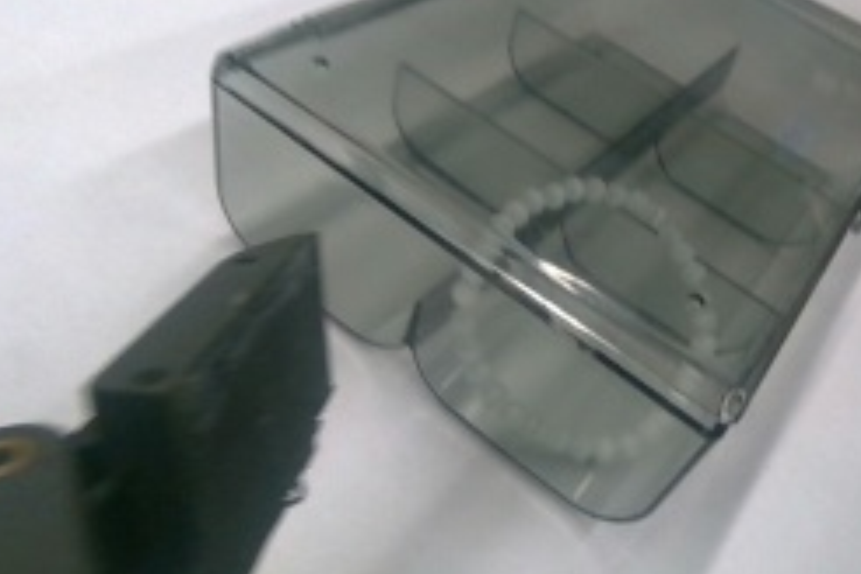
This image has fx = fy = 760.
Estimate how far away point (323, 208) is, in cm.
15.7
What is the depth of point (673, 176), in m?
0.25
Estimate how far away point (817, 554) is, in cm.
17.1
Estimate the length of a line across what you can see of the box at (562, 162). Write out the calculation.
True span ~ 12.8 cm
Edges: (325, 10), (797, 312)
Span in pixels = sqrt((797 - 325)**2 + (312 - 10)**2) = 560 px
